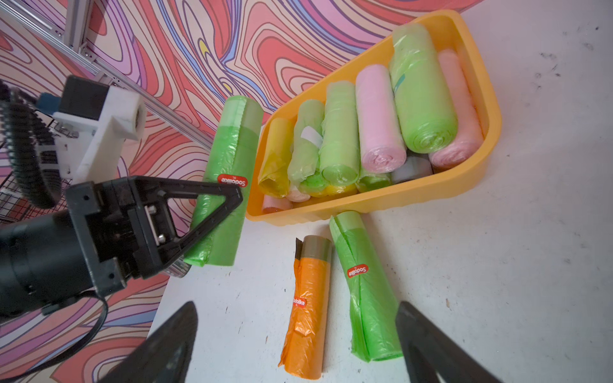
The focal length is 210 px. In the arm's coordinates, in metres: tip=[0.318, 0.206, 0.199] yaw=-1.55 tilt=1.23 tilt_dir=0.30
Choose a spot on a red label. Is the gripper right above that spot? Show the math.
Red label: pixel (233, 180)
Where the gripper would land: (416, 347)
Gap right in the image ≈ -0.069 m
Gap up in the image ≈ 0.106 m
Image right, in the arm's axes = (cos(yaw), sin(yaw)) = (cos(-1.55), sin(-1.55)) = (0.021, -1.000)
Image up, in the arm's axes = (-sin(yaw), cos(yaw)) = (1.000, 0.021)
Move = gap right * image right + gap up * image up = -0.069 * (0.021, -1.000) + 0.106 * (1.000, 0.021) = (0.105, 0.071) m
New position = tip + move = (0.318, 0.206) + (0.105, 0.071) = (0.423, 0.277) m
Distance to move = sqrt(0.105^2 + 0.071^2) = 0.127 m
Lined up (within 0.02 m)? 0.127 >= 0.02, so no
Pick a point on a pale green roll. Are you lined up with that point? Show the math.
Pale green roll: pixel (339, 153)
Where the gripper would land: (416, 347)
Gap right in the image ≈ -0.004 m
Gap up in the image ≈ 0.175 m
Image right, in the arm's axes = (cos(yaw), sin(yaw)) = (cos(-1.55), sin(-1.55)) = (0.021, -1.000)
Image up, in the arm's axes = (-sin(yaw), cos(yaw)) = (1.000, 0.021)
Move = gap right * image right + gap up * image up = -0.004 * (0.021, -1.000) + 0.175 * (1.000, 0.021) = (0.175, 0.008) m
New position = tip + move = (0.318, 0.206) + (0.175, 0.008) = (0.493, 0.214) m
Distance to move = sqrt(0.175^2 + 0.008^2) = 0.175 m
Lined up (within 0.02 m)? 0.175 >= 0.02, so no
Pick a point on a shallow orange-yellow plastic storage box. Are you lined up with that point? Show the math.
Shallow orange-yellow plastic storage box: pixel (448, 184)
Where the gripper would land: (416, 347)
Gap right in the image ≈ 0.081 m
Gap up in the image ≈ 0.109 m
Image right, in the arm's axes = (cos(yaw), sin(yaw)) = (cos(-1.55), sin(-1.55)) = (0.021, -1.000)
Image up, in the arm's axes = (-sin(yaw), cos(yaw)) = (1.000, 0.021)
Move = gap right * image right + gap up * image up = 0.081 * (0.021, -1.000) + 0.109 * (1.000, 0.021) = (0.111, -0.079) m
New position = tip + move = (0.318, 0.206) + (0.111, -0.079) = (0.429, 0.127) m
Distance to move = sqrt(0.111^2 + (-0.079)^2) = 0.136 m
Lined up (within 0.02 m)? 0.136 >= 0.02, so no
